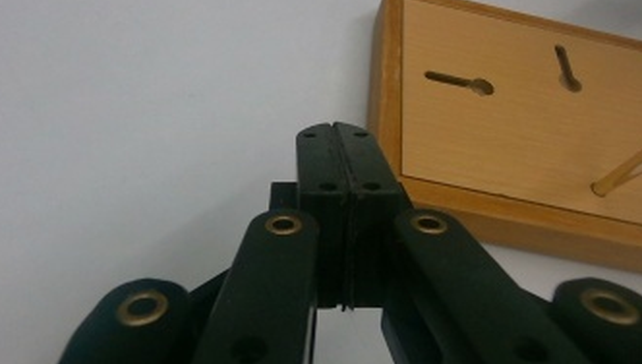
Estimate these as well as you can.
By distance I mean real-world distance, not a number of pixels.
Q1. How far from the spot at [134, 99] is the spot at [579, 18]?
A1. I'd say 10.3in.

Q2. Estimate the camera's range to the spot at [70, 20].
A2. The spot at [70, 20] sits about 7.2in away.

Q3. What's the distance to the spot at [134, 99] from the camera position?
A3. The spot at [134, 99] sits about 6.6in away.

